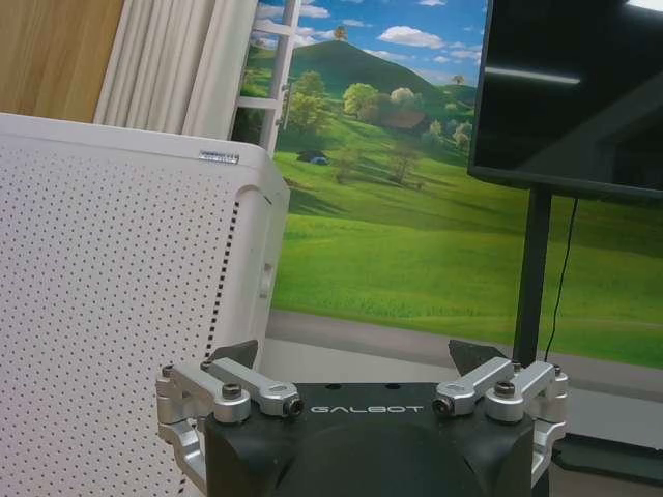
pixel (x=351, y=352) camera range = 1140 mm
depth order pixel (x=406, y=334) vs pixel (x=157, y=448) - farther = pixel (x=406, y=334)
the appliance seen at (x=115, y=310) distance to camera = 670 mm
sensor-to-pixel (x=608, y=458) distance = 869 mm
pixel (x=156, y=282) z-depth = 671 mm
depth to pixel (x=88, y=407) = 652 mm
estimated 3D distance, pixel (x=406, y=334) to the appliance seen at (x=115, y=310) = 740 mm
